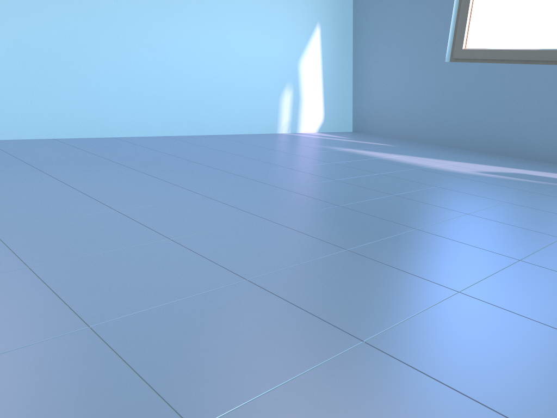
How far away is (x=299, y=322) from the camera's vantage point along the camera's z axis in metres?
0.99

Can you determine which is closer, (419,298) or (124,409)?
(124,409)

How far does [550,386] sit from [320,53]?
4.08m

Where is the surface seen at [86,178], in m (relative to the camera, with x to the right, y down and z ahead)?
(-0.84, -0.13, 2.10)

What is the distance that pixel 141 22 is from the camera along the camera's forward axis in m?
3.30

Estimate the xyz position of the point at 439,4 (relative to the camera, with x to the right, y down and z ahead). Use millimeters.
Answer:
(1377, -1744, 4119)

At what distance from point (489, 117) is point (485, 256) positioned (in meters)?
2.84

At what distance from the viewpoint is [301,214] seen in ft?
5.83

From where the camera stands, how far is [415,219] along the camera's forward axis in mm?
1830

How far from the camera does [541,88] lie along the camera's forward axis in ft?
11.9

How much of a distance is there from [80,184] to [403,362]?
1575mm

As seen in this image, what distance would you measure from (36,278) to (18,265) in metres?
0.10

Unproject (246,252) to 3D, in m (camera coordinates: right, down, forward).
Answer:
(-0.09, 0.12, 1.35)

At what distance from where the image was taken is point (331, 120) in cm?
472

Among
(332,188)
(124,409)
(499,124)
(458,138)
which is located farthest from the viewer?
(458,138)

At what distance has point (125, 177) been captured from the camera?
217 centimetres

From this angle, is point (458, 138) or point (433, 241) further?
point (458, 138)

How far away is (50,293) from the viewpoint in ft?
3.40

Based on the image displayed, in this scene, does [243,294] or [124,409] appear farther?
[243,294]

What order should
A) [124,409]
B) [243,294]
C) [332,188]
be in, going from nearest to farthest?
[124,409] → [243,294] → [332,188]

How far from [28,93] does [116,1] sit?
0.83 m

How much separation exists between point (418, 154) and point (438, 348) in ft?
9.46

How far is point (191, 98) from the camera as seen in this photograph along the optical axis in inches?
145
